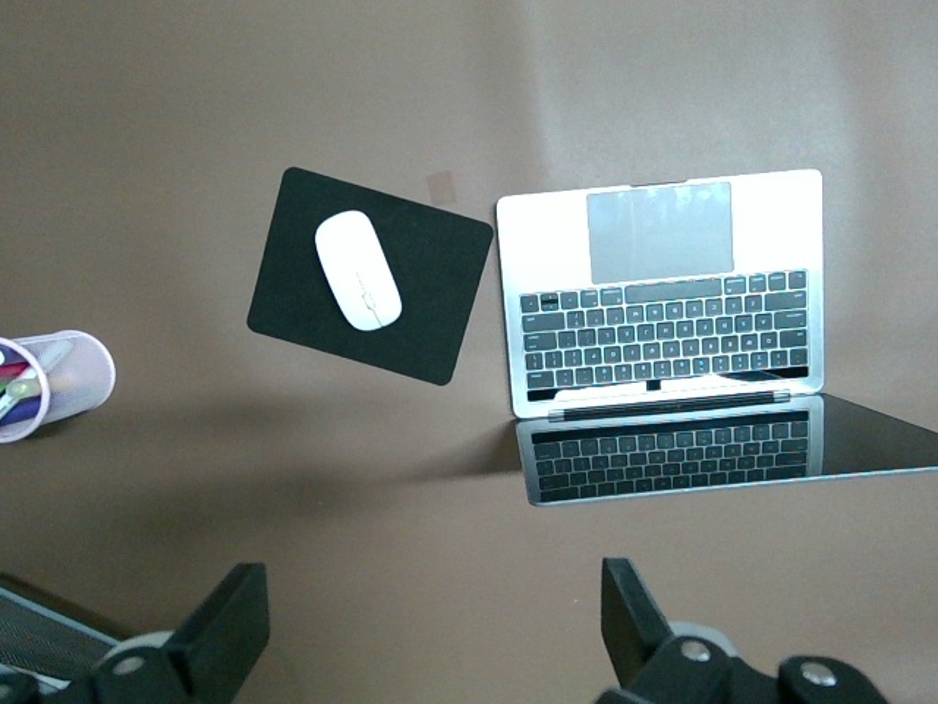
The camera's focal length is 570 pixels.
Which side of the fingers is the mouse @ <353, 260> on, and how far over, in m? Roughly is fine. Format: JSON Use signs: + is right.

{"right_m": -0.10}

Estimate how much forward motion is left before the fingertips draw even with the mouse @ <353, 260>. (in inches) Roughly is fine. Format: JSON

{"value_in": 14}

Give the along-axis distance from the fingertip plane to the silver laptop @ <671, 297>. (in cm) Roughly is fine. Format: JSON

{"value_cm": 38}

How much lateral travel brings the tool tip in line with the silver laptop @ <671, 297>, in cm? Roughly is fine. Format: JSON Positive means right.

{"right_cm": 20}

